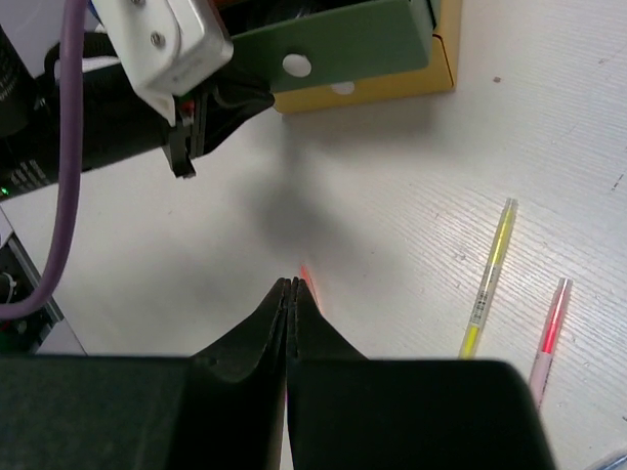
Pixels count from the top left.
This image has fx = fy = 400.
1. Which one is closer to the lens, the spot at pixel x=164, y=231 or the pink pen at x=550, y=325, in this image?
pink pen at x=550, y=325
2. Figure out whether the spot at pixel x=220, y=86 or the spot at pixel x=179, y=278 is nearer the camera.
spot at pixel x=220, y=86
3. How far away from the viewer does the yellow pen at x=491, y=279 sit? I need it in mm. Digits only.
296
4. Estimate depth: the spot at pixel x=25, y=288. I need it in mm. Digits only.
577
